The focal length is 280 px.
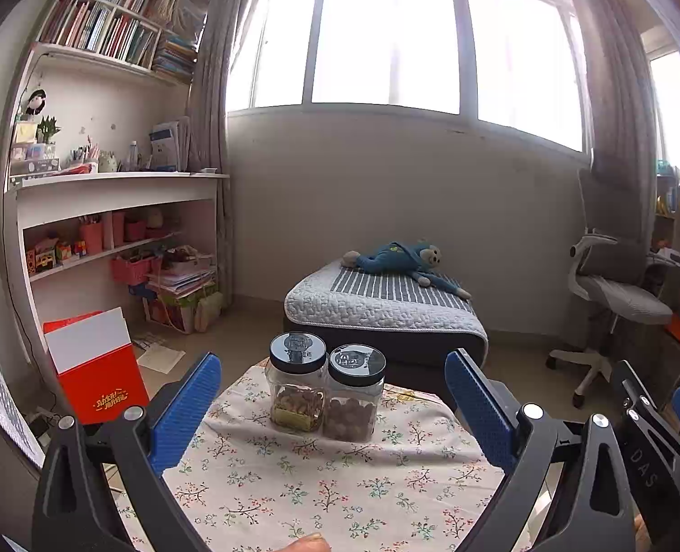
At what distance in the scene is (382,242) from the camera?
126.6cm

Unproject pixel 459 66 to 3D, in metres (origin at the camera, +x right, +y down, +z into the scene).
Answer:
(0.577, -0.993, 0.957)

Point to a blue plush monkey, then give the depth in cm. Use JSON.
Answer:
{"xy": [402, 262], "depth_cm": 97.8}

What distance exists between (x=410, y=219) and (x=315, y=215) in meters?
0.438

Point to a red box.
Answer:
(97,370)

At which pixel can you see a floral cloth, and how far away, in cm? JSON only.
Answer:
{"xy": [320, 488], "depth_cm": 33.1}

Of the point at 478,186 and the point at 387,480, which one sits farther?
the point at 478,186

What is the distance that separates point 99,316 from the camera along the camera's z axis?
48.4 centimetres

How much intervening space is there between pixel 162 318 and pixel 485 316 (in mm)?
1617

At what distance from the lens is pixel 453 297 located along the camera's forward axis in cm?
81.9

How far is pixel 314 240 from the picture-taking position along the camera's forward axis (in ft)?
4.327

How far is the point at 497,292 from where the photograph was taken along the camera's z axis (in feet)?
3.998

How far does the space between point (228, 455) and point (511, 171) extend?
1432mm

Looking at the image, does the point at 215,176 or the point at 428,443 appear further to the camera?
the point at 215,176

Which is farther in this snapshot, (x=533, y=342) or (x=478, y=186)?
(x=533, y=342)

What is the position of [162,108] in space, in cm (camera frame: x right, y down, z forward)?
(-92.0, -87.9, 103.8)

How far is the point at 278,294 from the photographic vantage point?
1.433 m

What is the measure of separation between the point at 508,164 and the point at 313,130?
0.925 m

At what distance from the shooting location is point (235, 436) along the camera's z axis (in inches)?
16.00

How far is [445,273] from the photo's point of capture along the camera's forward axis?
1.245 meters
